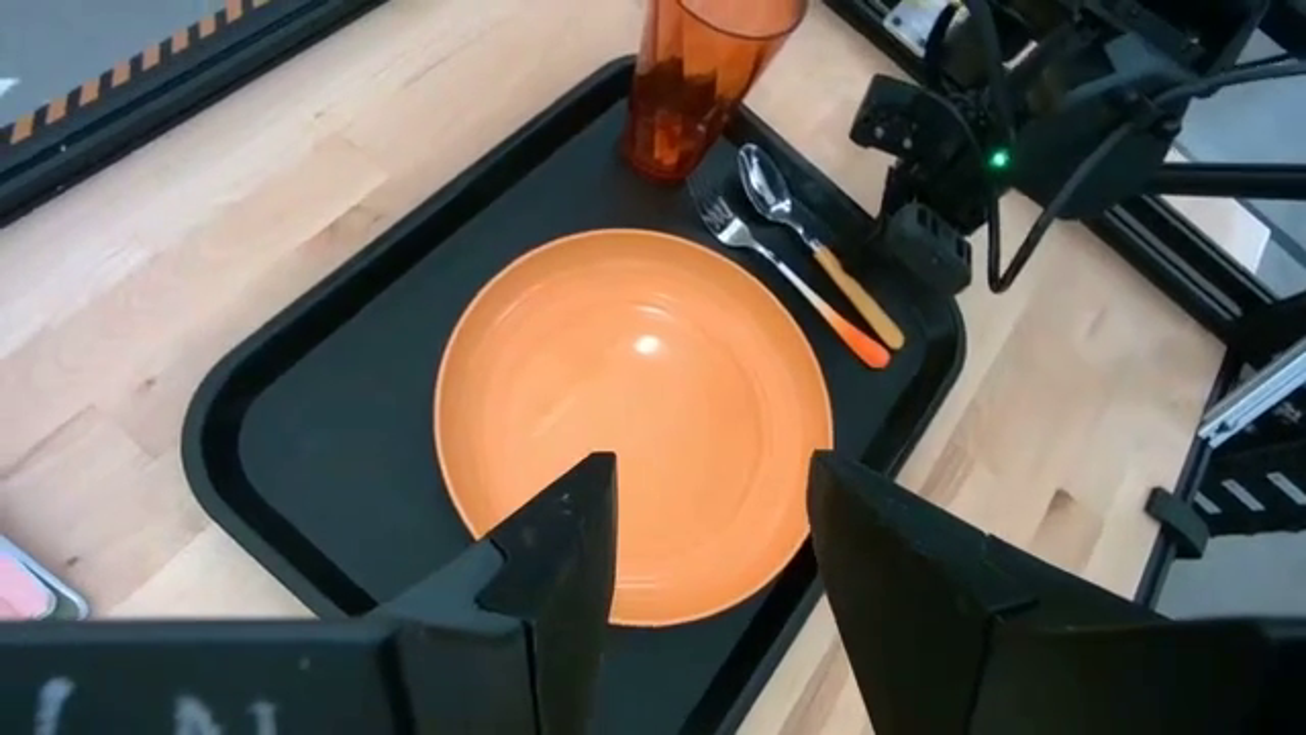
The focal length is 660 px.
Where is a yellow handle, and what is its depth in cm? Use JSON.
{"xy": [882, 323], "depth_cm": 50.0}
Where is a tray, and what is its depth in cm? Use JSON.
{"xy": [307, 442], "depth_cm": 37.9}
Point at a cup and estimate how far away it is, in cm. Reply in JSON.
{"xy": [715, 39], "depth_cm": 36.6}
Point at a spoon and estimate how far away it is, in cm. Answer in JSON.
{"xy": [760, 174], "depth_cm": 51.1}
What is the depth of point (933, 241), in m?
0.407
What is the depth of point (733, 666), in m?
0.397
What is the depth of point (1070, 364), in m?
0.548
